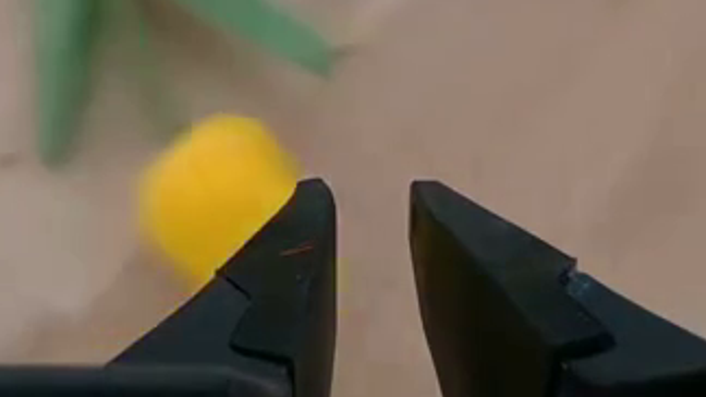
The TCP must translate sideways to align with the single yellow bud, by 1 inch to the left.
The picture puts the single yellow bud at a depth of 5 inches.
